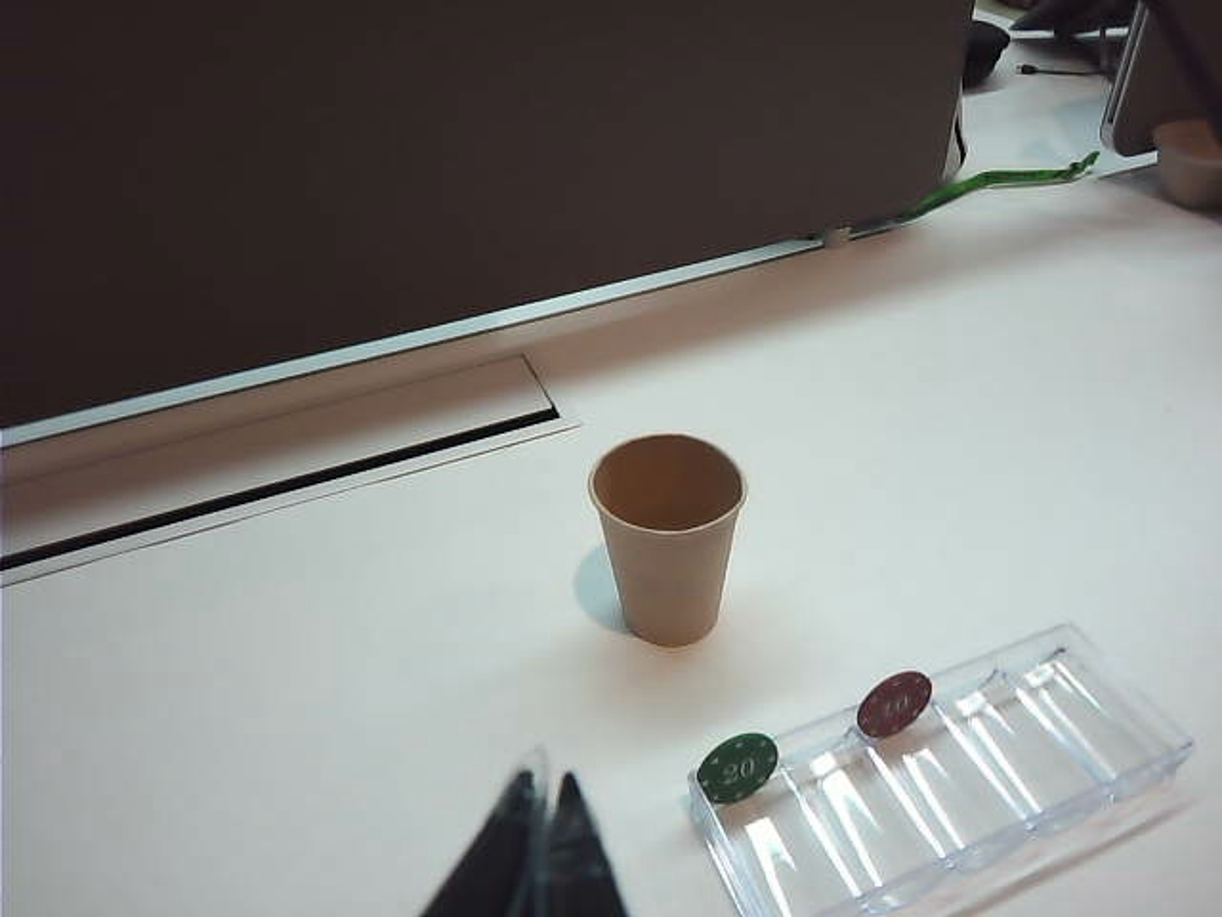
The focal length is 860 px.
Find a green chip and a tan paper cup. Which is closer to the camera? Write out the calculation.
Green chip: pixel (739, 765), depth ≈ 37.1 cm
Tan paper cup: pixel (669, 495), depth ≈ 45.7 cm
Compare the depths: 37.1 < 45.7
Answer: green chip
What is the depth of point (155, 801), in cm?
39.9
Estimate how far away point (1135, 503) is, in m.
0.518
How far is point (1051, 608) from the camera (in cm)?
46.1
